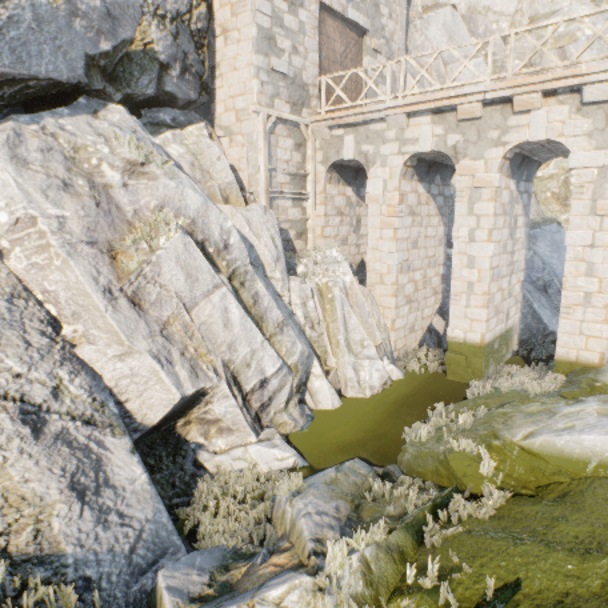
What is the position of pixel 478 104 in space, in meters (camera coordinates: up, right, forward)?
(5.28, 4.64, 10.92)

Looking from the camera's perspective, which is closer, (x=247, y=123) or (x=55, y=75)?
(x=55, y=75)

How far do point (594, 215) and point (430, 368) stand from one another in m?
6.34

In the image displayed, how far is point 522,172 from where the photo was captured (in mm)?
12732

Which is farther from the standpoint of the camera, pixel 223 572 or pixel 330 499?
pixel 330 499

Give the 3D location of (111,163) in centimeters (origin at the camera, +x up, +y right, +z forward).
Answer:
(296, -400, 940)

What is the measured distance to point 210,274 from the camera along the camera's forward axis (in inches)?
367

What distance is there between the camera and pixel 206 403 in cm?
908

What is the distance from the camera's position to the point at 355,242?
55.4 feet

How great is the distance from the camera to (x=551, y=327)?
625 inches

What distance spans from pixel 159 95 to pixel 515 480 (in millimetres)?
12729

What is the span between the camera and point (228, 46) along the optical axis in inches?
533

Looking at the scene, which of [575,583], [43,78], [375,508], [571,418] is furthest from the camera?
[43,78]

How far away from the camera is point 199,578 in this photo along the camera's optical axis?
6118 mm

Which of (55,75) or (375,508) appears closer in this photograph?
(375,508)

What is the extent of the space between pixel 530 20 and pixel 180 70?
2364 centimetres

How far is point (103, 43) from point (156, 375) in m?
7.65

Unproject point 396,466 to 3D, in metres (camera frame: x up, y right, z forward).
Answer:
(-3.38, 1.97, 8.76)

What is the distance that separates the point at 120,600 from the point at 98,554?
684 millimetres

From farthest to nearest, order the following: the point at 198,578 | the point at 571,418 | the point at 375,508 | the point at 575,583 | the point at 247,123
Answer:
the point at 247,123
the point at 571,418
the point at 375,508
the point at 198,578
the point at 575,583

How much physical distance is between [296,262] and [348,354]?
3.66 m

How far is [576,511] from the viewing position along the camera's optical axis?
221 inches

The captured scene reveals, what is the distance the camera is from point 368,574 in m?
5.06
